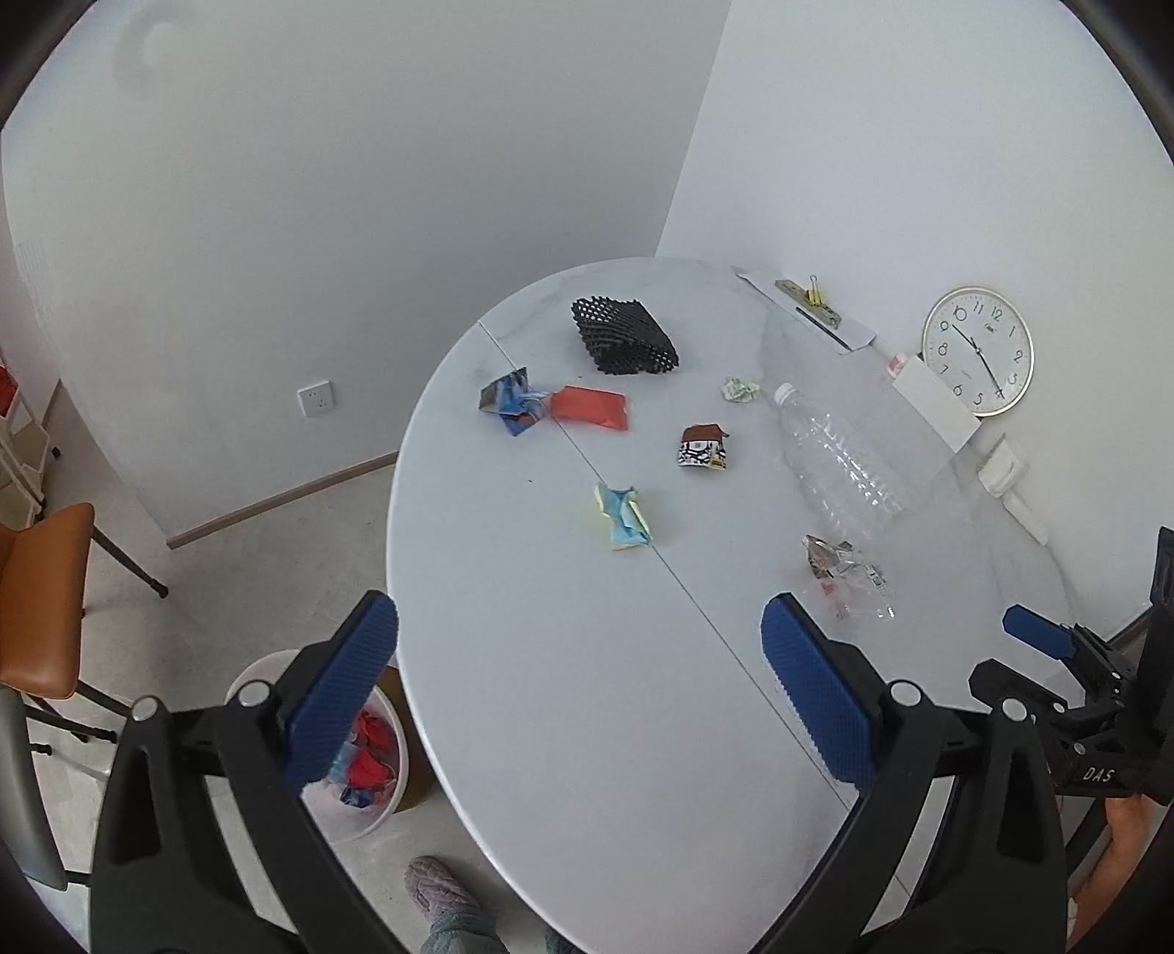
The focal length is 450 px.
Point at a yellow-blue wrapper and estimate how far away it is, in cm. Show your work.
Location: (624, 515)
Opposite edges: (614, 488), (633, 548)
Span in pixels = √((633 − 614)² + (548 − 488)²) = 63 px
True span ≈ 5.5 cm
Distance = focal length × true span ÷ span in pixels = 450 × 5.5 ÷ 63 = 39.3 cm
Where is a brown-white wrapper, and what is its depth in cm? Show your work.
Location: (704, 446)
Opposite edges: (679, 444), (725, 447)
Span in pixels = √((725 − 679)² + (447 − 444)²) = 46 px
True span ≈ 4.9 cm
Distance = focal length × true span ÷ span in pixels = 450 × 4.9 ÷ 46 = 47.9 cm
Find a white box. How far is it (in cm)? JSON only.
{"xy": [932, 400], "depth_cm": 65.1}
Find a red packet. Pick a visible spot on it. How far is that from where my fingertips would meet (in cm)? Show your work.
Where the fingertips would meet: at (577, 595), depth ≈ 13.1 cm
Red packet: at (591, 406), depth ≈ 48.0 cm
Ahead = object depth − fingertip depth = 48.0 − 13.1 = 34.9 cm
Right of the fingertips ≈ 1.4 cm
Down from the fingertips ≈ -11.1 cm
Straight-line distance = √(ahead² + right² + down²) = √(34.9² + 1.4² + (-11.1)²) = 36.6 cm
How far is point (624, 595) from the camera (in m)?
0.363
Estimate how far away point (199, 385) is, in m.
0.749
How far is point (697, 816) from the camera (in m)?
0.253
